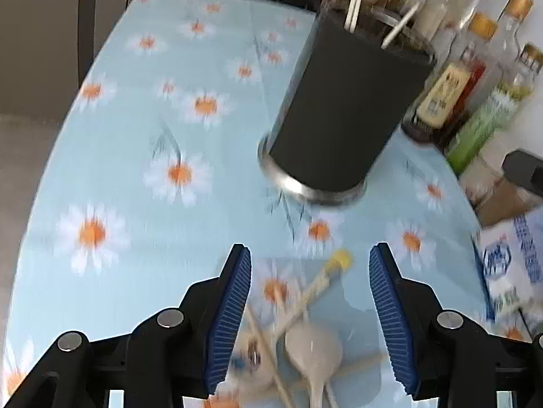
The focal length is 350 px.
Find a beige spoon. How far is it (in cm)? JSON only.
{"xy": [312, 348], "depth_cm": 21.7}
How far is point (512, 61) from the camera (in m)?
0.390
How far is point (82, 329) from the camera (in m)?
0.175
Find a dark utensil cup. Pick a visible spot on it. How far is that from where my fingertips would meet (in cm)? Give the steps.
Where the fingertips would meet: pixel (312, 257), depth ~ 13.1 cm
Dark utensil cup: pixel (350, 93), depth ~ 25.9 cm
Ahead = object depth - fingertip depth = 25.9 - 13.1 = 12.8 cm
Right of the fingertips ~ 2.8 cm
Down from the fingertips ~ -9.0 cm
Straight-line distance = sqrt(ahead**2 + right**2 + down**2) = sqrt(12.8**2 + 2.8**2 + (-9.0)**2) = 15.9 cm
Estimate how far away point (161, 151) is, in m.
0.309
